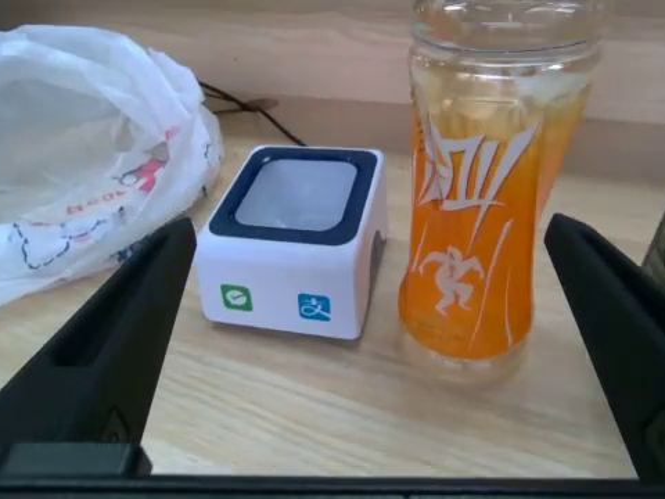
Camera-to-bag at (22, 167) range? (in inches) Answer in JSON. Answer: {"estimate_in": 18.0}
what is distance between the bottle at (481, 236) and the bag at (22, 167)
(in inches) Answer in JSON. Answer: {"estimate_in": 18.4}
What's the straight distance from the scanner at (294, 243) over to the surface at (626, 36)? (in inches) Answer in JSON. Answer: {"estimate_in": 15.7}
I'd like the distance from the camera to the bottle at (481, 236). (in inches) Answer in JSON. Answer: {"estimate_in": 7.2}
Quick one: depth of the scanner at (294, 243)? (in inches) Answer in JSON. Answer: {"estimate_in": 9.6}
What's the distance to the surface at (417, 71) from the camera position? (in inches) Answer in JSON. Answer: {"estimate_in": 6.3}
